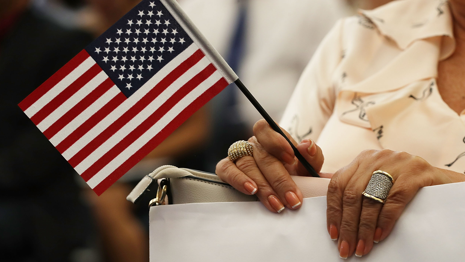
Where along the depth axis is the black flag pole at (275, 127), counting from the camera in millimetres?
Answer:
Somewhere near 773 mm.
